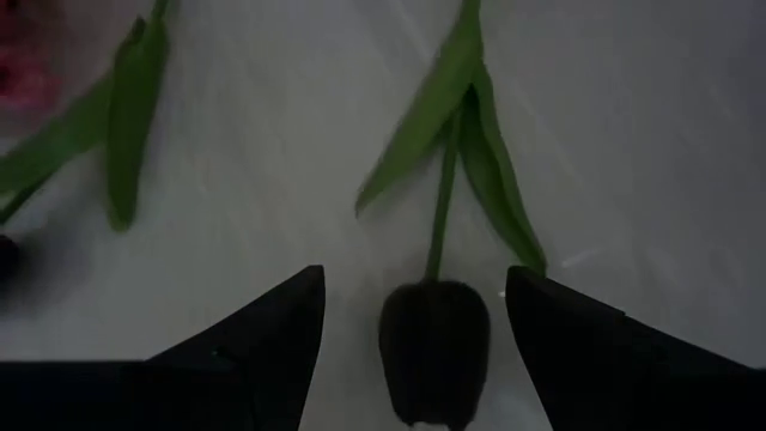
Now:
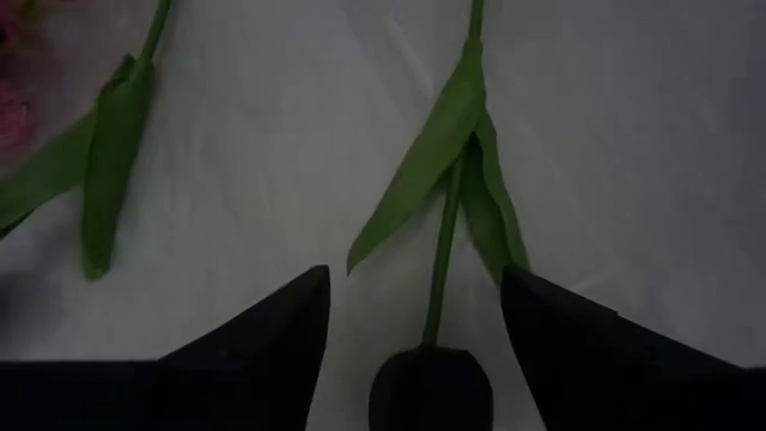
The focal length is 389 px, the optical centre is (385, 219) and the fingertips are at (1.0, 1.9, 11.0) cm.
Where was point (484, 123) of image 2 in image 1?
[480, 74]
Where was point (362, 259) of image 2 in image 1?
[369, 202]
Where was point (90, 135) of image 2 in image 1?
[109, 95]
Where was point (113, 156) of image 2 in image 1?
[131, 114]
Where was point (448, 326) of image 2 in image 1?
[448, 261]
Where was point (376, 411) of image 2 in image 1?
[384, 350]
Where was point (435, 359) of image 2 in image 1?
[437, 297]
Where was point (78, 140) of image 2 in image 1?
[99, 99]
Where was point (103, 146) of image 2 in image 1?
[122, 105]
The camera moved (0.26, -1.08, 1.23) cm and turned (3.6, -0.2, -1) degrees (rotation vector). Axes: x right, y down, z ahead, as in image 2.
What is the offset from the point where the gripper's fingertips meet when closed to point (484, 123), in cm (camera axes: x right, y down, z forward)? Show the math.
Match in image 1: (480, 74)
Lens distortion: small, but there's too little parallax to triangulate reliably
Depth by eye ≈ 14.3 cm
Right of the camera = (x - centre x) * depth / focal length = (484 - 385) * 14.3 / 389 = 3.6 cm
Down from the camera = (y - centre y) * depth / focal length = (123 - 219) * 14.3 / 389 = -3.5 cm
From the fingertips = (right, down, depth) - fingertips = (3.6, -3.5, 14.3) - (1.0, 1.9, 11.0) = (2.6, -5.4, 3.3) cm
If I closed now, would that point be between the fingertips? no
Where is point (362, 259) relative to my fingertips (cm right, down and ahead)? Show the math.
Match in image 1: (369, 202)
Lens distortion: small
With the camera's turn undone = (369, 202) rotated by (-3.6, 0.2, 1) degrees = (370, 226)
Disparity in y = 226 - 259 = -33 px
Pixels from centre = 226 - 219 = 7 px
Depth = (focal length * move down - pixels from centre * move ahead) / disparity = (389 * (-1.08) - 7 * 1.23) / (-33) = (-420.12 - 8.61) / (-33) = -428.73 / (-33) = 13.0 cm
Right of the camera = (x - centre x) * depth / focal length = (362 - 385) * 13.0 / 389 = -0.8 cm
Down from the camera = (y - centre y) * depth / focal length = (259 - 219) * 13.0 / 389 = 1.3 cm
From the fingertips = (right, down, depth) - fingertips = (-0.8, 1.3, 13.0) - (1.0, 1.9, 11.0) = (-1.8, -0.6, 2.0) cm
If I closed now, would that point be between the fingertips? no
